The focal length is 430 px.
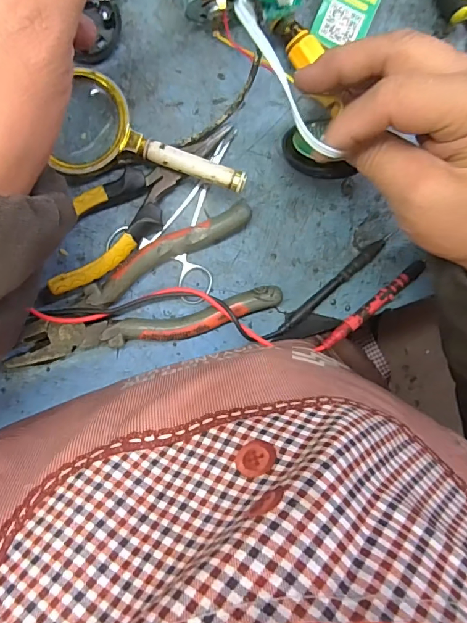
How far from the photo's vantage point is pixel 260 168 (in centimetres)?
31.5

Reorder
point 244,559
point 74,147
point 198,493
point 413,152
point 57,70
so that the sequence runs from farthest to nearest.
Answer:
1. point 74,147
2. point 413,152
3. point 198,493
4. point 57,70
5. point 244,559

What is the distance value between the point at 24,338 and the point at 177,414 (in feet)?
0.480

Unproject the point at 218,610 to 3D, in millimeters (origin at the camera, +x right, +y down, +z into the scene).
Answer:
(-4, 81, 119)

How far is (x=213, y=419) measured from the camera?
0.202m

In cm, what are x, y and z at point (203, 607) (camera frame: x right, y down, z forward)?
(-0.9, 8.2, 12.1)

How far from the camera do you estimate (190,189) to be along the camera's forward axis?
1.009ft

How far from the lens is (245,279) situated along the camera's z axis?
0.319 m

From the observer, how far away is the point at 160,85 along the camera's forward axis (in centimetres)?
29.7

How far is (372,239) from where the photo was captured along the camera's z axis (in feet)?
1.085

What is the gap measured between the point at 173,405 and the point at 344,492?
0.308ft

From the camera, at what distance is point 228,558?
0.132 m

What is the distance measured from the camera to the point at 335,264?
329 millimetres

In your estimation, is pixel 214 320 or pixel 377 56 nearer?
pixel 377 56

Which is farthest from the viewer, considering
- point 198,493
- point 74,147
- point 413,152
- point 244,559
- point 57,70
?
point 74,147

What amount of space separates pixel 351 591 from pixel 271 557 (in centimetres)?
2.4

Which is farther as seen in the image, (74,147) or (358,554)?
(74,147)

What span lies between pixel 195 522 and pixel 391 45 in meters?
0.237

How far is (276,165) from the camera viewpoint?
31.7cm

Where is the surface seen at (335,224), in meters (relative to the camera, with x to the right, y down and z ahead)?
(0.075, -0.065, 0.327)

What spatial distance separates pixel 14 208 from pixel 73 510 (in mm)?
121

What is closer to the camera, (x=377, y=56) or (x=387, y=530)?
(x=387, y=530)

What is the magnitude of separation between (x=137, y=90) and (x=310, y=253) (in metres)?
0.169
